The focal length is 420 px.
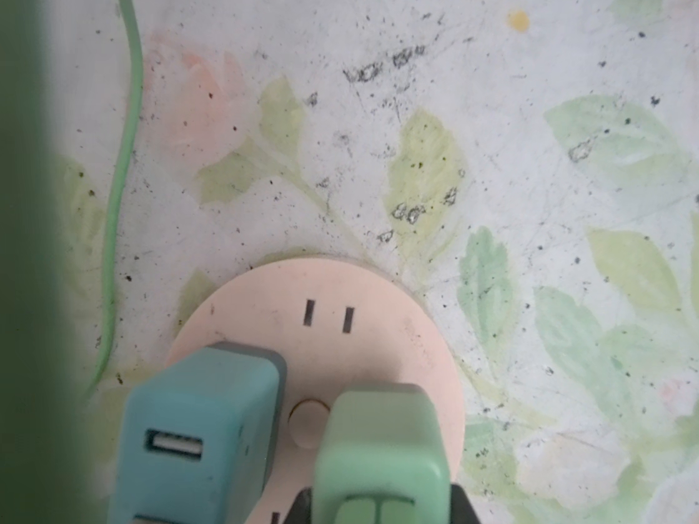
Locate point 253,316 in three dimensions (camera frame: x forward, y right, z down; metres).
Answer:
(0.137, -0.030, 0.016)

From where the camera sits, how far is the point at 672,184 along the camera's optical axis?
154 millimetres

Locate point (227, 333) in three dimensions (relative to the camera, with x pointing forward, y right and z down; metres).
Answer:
(0.137, -0.038, 0.022)

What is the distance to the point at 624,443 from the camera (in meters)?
0.157

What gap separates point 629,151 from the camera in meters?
0.155

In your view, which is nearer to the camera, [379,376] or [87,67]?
[379,376]

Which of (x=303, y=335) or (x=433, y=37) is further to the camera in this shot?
(x=433, y=37)

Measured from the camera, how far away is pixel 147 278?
0.554 ft

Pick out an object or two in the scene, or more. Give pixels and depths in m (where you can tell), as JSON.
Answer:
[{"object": "round pink socket", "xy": [365, 296], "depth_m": 0.134}, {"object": "teal USB charger", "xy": [197, 433], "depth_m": 0.092}, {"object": "mint-green plug", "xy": [376, 433]}]

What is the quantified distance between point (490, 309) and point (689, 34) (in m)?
0.123

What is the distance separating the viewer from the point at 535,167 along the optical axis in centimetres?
15.7

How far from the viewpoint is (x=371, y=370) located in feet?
0.441

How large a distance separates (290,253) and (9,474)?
13.8 cm

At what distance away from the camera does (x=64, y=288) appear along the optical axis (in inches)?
6.74

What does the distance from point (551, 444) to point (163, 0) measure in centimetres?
21.8

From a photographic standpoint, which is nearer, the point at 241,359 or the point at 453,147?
the point at 241,359

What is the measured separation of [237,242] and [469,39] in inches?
4.49

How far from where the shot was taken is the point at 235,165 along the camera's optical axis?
166mm
